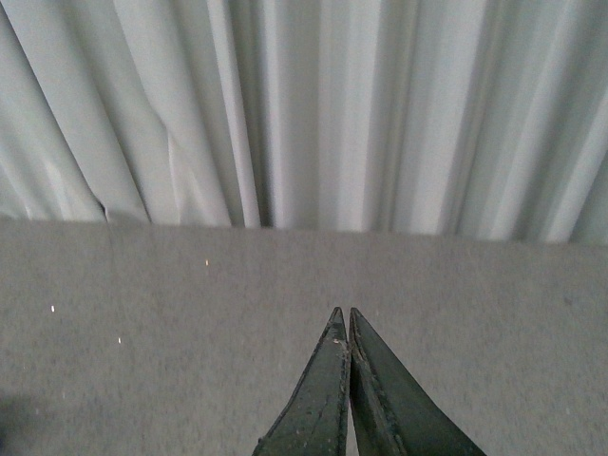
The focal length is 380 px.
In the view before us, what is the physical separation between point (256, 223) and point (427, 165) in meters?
0.311

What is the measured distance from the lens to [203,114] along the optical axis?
595 millimetres

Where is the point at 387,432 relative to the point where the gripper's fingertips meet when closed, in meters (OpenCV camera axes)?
(0.006, 0.012, -0.036)

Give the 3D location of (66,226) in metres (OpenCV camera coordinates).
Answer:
(-0.439, -0.011, 0.691)

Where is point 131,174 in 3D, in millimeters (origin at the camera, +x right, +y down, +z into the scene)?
(-306, -103, 667)

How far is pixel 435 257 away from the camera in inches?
23.77

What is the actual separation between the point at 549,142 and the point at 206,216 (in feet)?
1.896

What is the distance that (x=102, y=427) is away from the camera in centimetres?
36.8

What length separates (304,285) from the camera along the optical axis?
1.797 ft

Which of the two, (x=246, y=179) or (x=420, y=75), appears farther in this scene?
(x=246, y=179)

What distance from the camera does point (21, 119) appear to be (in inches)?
23.83

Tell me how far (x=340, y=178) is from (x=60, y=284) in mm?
463

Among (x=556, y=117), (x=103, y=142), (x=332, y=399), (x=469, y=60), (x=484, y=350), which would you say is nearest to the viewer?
(x=332, y=399)

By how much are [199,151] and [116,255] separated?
21.7 centimetres

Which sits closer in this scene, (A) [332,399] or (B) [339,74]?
(A) [332,399]

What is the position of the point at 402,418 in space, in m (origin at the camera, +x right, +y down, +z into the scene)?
(0.017, 0.031, 0.063)

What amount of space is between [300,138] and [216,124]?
0.450ft

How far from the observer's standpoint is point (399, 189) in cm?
66.0

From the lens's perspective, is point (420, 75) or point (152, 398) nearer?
point (152, 398)

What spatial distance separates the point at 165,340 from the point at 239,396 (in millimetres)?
128

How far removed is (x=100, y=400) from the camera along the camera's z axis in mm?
393

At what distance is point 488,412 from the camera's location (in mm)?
377

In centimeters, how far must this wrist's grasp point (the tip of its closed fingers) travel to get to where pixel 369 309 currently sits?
41.9

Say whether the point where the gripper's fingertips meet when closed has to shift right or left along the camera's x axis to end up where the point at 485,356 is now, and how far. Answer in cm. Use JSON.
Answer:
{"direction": "right", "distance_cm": 20.3}

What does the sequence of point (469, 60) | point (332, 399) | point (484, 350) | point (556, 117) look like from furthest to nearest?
point (556, 117), point (469, 60), point (484, 350), point (332, 399)

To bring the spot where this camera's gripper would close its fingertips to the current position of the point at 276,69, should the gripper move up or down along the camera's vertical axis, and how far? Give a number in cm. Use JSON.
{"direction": "up", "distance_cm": 25.2}

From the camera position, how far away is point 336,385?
0.071 m
